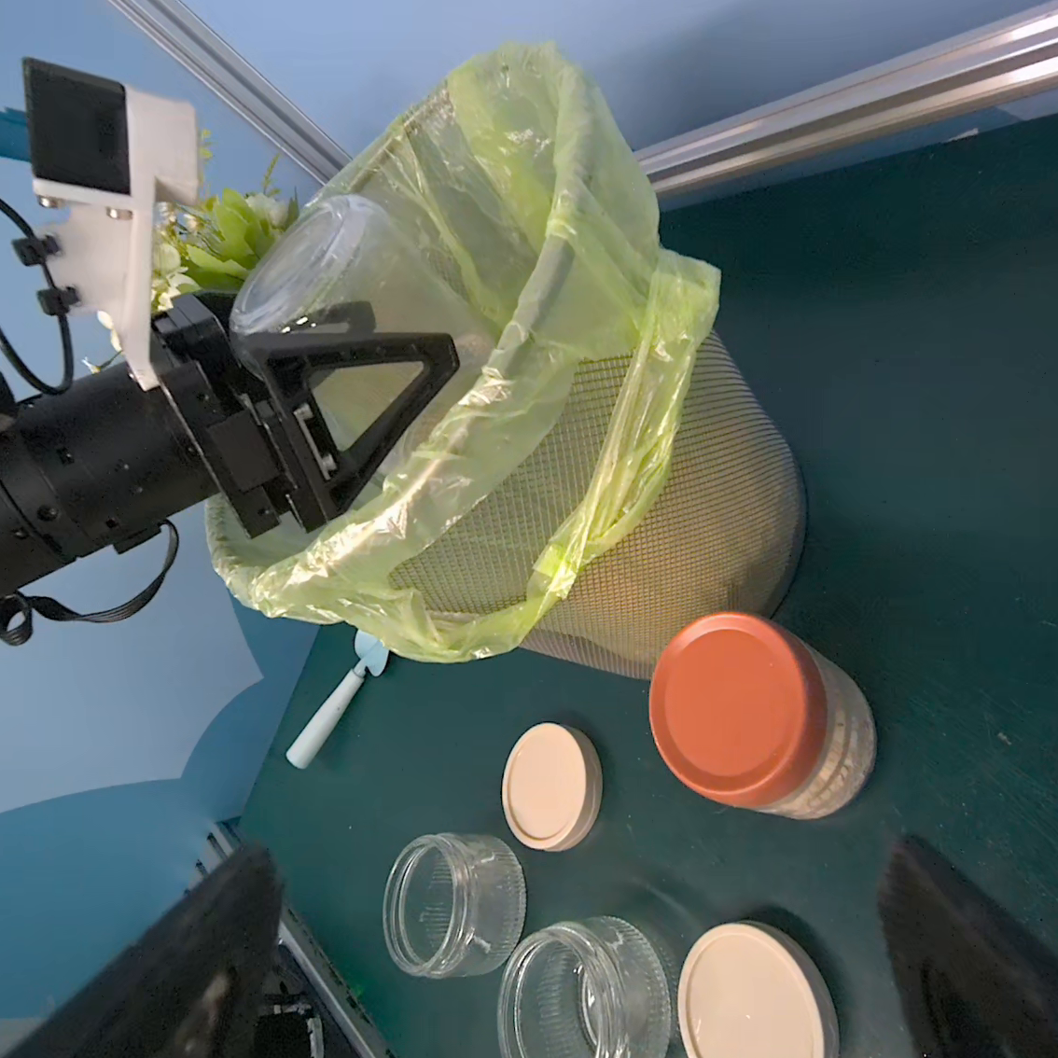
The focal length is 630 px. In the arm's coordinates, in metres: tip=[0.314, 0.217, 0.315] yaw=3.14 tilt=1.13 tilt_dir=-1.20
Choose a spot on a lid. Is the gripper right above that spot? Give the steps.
Lid: at (739, 682)
Going straight down, the gripper lands at: (956, 922)
Offset right in the picture: about -0.045 m
Offset up in the picture: about 0.089 m
Picture right, in the arm's axes = (cos(yaw), sin(yaw)) = (cos(3.14), sin(3.14)) = (-1.000, 0.002)
Picture up, in the arm's axes = (-sin(yaw), cos(yaw)) = (-0.002, -1.000)
Move = offset right * picture right + offset up * picture up = -0.045 * (-1.000, 0.002) + 0.089 * (-0.002, -1.000) = (0.045, -0.089) m
Goal = tip + move = (0.314, 0.217) + (0.045, -0.089) = (0.359, 0.128) m
Distance to move = sqrt(0.045^2 + (-0.089)^2) = 0.100 m
Lined up (within 0.02 m)? 0.100 >= 0.02, so no
